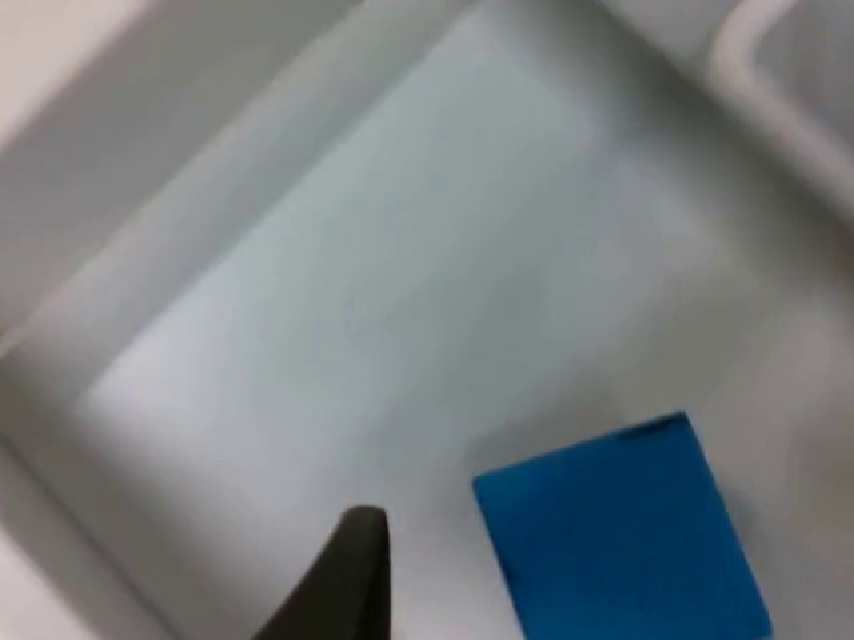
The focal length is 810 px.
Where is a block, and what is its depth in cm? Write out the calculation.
Position in the image: (621, 527)
Edge pixels: (511, 595), (730, 522)
Size in the image = sqrt((730 - 511)^2 + (595 - 522)^2) = 231 px
True size: about 4.5 cm
Distance = focal length * true size / size in the image = 810 * 4.5 / 231 = 15.8 cm
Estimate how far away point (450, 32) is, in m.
0.238
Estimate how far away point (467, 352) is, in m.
0.232
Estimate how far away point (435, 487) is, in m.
0.222
